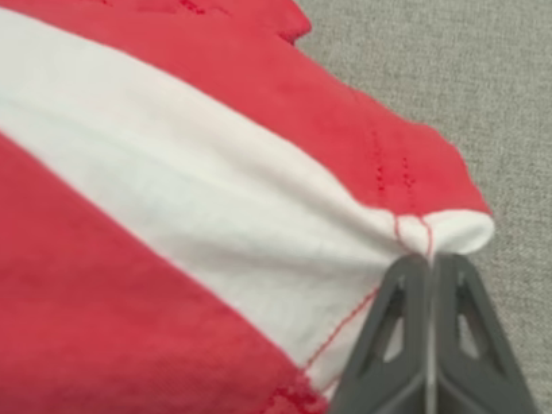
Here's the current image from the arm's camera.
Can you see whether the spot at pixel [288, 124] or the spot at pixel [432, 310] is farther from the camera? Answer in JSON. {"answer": "spot at pixel [288, 124]"}
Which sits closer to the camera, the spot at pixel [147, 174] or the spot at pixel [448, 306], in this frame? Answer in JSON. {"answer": "spot at pixel [448, 306]"}
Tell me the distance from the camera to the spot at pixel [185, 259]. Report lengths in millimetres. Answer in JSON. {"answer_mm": 116}
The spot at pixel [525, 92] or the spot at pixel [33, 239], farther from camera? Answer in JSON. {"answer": "spot at pixel [525, 92]"}
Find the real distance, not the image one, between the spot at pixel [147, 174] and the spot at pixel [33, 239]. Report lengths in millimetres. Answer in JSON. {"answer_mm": 20}
